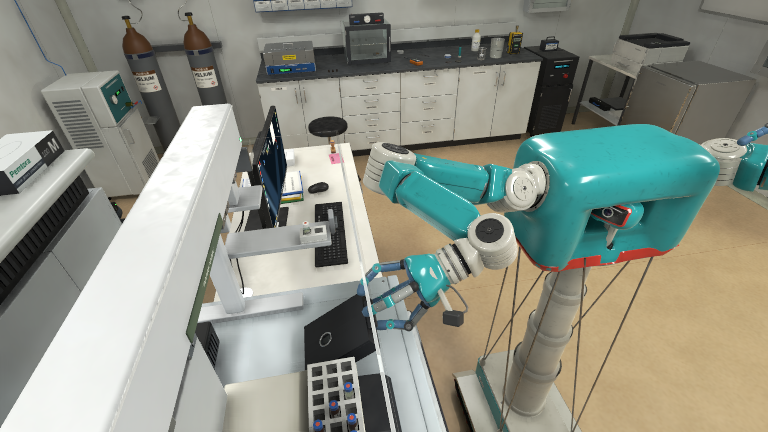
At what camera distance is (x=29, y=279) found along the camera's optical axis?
0.90 m

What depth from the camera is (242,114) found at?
403.8 cm

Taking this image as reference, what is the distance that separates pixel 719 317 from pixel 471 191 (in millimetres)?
2333

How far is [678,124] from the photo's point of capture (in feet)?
10.23

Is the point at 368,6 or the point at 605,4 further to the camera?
the point at 605,4

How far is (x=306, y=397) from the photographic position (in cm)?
52.3

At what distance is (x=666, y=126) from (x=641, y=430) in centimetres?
252.6

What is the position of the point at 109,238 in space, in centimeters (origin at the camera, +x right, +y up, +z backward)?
(-88.5, -7.3, -123.7)

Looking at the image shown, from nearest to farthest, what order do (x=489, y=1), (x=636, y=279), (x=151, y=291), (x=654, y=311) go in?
(x=151, y=291) → (x=654, y=311) → (x=636, y=279) → (x=489, y=1)

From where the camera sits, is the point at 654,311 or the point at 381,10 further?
the point at 381,10

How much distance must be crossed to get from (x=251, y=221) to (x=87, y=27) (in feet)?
9.88

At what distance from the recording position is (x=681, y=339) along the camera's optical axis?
6.954 feet

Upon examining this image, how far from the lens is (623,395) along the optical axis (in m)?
1.88

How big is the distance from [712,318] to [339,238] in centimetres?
222.8

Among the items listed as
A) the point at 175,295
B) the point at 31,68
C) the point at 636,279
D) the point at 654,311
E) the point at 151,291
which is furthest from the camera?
the point at 31,68

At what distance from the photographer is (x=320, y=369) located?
21.57 inches

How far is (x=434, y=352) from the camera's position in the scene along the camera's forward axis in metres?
2.09

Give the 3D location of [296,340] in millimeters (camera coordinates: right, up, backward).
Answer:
(-158, -225, -693)

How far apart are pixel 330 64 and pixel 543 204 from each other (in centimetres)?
312.8

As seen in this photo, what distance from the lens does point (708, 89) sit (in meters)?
2.97

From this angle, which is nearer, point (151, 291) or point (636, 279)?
point (151, 291)

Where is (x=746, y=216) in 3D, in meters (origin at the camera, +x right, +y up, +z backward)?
(2.819, -0.004, -2.981)

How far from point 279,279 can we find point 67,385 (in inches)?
49.46
